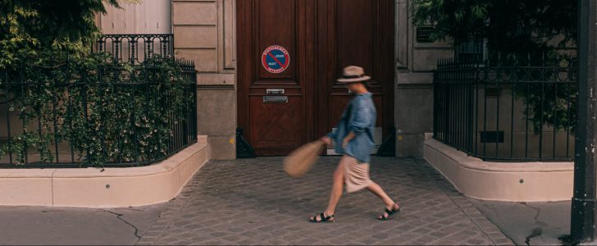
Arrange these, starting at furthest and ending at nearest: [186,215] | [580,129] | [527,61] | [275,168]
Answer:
[275,168] → [527,61] → [186,215] → [580,129]

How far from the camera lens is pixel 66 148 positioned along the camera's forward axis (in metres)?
9.09

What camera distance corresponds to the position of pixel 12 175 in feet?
23.8

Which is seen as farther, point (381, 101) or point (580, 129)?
point (381, 101)

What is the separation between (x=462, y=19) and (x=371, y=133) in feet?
8.30

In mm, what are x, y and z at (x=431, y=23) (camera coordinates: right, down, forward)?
(1854, -1386, 8930)

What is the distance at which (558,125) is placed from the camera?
8.21 meters

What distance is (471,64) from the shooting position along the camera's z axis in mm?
8961

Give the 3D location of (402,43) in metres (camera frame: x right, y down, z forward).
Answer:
(1.74, -1.33, 10.80)

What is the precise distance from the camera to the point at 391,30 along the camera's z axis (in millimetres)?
11000

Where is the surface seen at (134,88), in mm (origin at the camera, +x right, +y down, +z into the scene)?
(-1960, -406, 7652)

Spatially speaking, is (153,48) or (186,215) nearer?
(186,215)

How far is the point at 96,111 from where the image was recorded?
749cm

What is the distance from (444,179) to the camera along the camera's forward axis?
8883mm

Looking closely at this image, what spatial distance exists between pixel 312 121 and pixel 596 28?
6076mm

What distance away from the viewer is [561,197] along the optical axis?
7441mm

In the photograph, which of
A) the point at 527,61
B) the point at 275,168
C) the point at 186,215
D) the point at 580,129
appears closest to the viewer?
the point at 580,129

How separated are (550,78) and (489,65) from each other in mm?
1236

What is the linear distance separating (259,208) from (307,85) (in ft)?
13.7

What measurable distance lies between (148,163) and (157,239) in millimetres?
1790

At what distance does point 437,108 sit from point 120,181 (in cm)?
529

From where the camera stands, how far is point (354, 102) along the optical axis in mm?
6484

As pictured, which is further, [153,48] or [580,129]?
[153,48]
